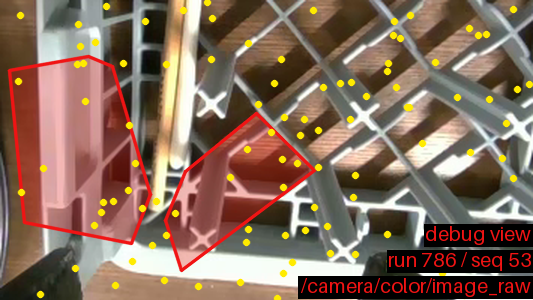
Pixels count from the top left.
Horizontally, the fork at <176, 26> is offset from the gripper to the left.
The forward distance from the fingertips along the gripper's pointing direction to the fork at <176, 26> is 15 cm.
